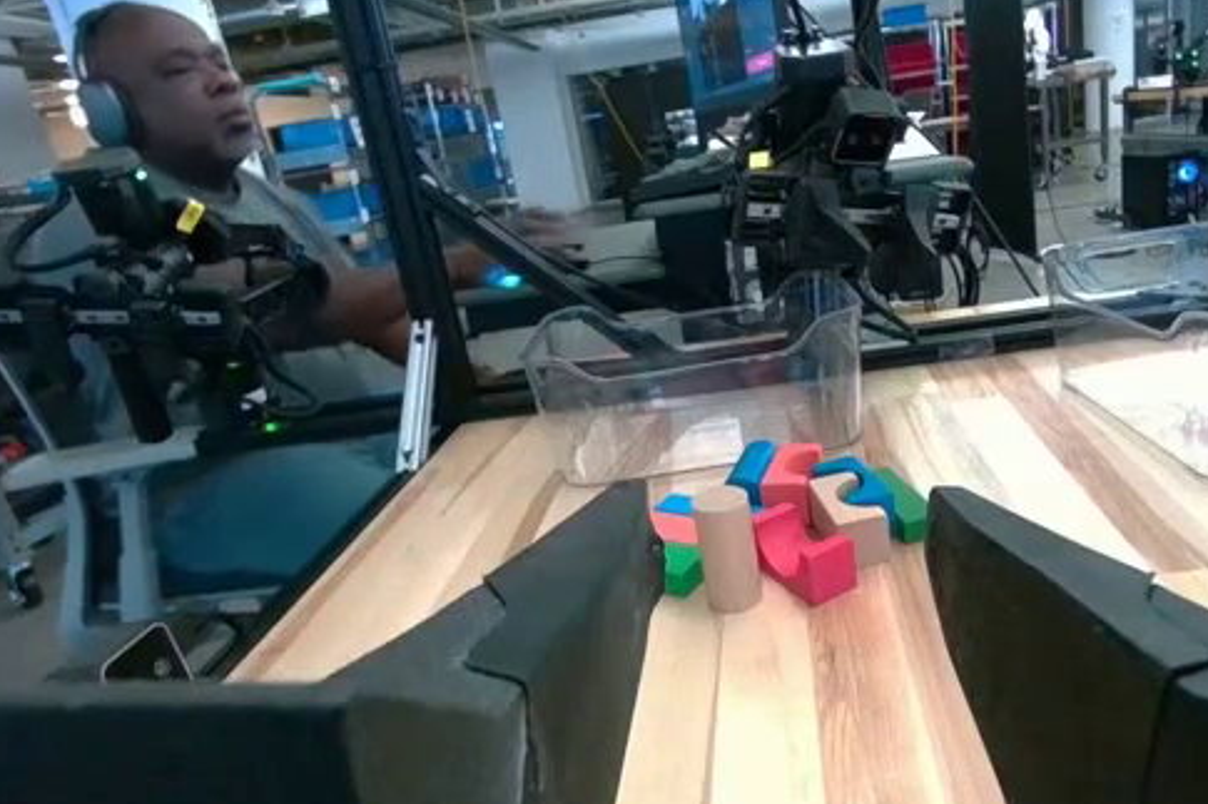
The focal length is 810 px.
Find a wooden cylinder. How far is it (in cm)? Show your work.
Location: (723, 521)
Endpoints: (717, 486), (737, 612)
Apparent size = √((737 - 717)² + (612 - 486)²) = 128 px
Physical size ≈ 6.5 cm
Depth = focal length · physical size / apparent size = 810 · 6.5 / 128 = 41.1 cm
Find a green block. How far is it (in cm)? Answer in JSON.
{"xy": [686, 573], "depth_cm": 43.7}
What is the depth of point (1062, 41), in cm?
421.2
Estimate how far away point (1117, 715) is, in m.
0.061
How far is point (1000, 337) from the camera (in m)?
0.739
